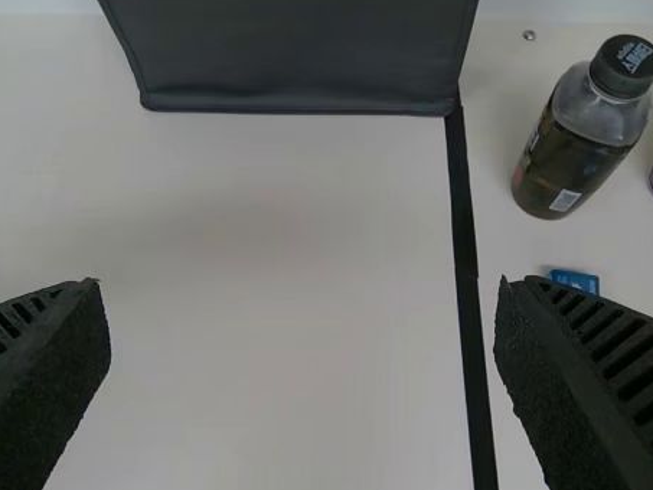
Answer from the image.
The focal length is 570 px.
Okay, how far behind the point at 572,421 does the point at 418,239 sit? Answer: 0.408 metres
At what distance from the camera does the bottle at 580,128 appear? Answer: 0.387 metres
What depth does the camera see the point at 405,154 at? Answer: 0.525 metres
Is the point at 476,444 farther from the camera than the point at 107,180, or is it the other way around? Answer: the point at 107,180
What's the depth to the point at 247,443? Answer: 0.414 metres
